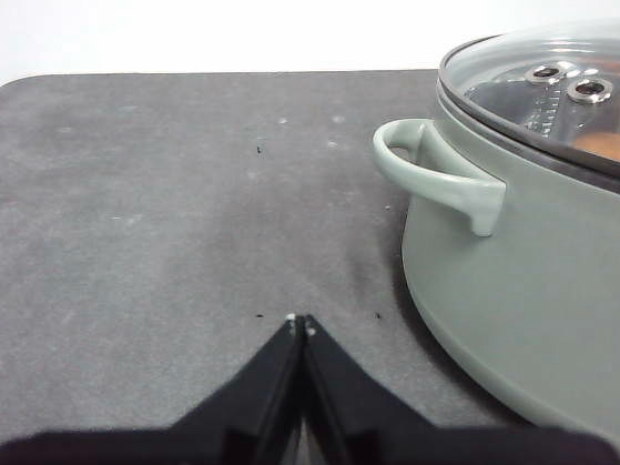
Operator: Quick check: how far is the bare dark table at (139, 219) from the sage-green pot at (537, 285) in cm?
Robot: Approximately 30.5 cm.
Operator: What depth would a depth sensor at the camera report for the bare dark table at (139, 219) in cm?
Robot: It's 40.2 cm away.
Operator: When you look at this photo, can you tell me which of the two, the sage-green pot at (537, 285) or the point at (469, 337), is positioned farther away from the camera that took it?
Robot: Farther: the point at (469, 337)
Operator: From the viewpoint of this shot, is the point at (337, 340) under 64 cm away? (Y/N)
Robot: Y
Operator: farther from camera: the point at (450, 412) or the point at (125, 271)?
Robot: The point at (125, 271).
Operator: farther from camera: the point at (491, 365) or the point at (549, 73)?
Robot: The point at (549, 73) is further away.
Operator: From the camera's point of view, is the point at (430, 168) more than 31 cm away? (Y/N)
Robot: N
